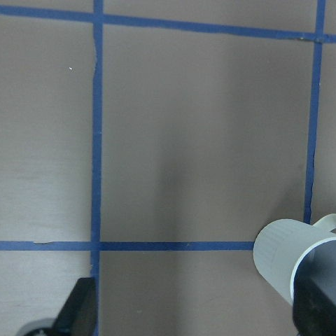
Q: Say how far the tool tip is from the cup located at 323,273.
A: Approximately 11.4 inches.
